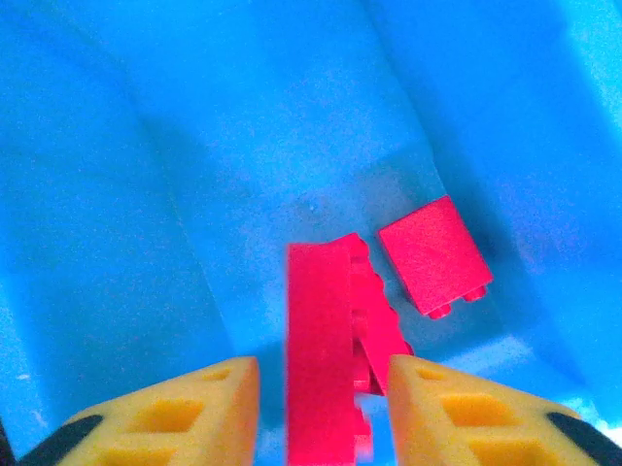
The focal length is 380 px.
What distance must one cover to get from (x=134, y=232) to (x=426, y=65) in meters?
0.13

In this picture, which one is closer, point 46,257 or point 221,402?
point 221,402

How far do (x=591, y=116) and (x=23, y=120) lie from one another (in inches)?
5.82

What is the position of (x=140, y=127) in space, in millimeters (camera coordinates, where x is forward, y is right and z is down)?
(187, -87, -52)

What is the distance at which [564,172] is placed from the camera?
94mm

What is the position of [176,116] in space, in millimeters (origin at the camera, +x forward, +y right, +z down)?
(193, -71, -60)

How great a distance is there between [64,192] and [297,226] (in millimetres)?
99

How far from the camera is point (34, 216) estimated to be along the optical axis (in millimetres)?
100

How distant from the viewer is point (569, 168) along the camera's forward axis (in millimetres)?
92

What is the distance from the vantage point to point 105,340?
0.11m

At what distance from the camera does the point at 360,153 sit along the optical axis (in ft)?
0.61

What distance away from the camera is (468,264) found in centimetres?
15.8

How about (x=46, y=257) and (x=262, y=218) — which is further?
(x=262, y=218)

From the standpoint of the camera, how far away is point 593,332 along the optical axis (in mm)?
111

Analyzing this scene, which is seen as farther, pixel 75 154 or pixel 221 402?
pixel 75 154

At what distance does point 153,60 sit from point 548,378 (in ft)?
0.74

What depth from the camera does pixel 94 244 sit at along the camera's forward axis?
119mm
